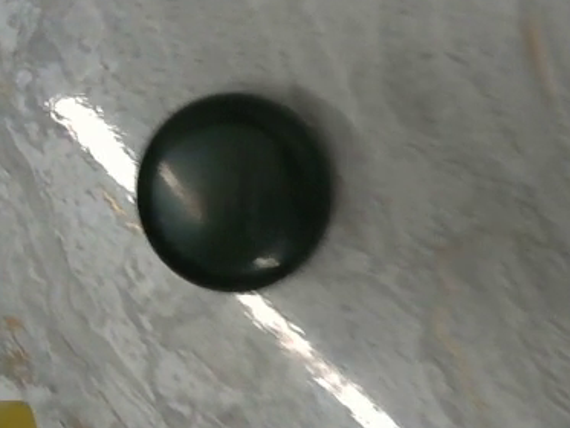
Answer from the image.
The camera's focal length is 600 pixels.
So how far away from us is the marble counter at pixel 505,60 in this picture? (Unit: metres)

0.141 metres

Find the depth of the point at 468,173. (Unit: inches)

5.8 inches

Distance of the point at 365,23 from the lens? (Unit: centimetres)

14.6 centimetres

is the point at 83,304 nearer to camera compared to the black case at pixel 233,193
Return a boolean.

False

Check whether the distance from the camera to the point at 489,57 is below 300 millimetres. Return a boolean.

True

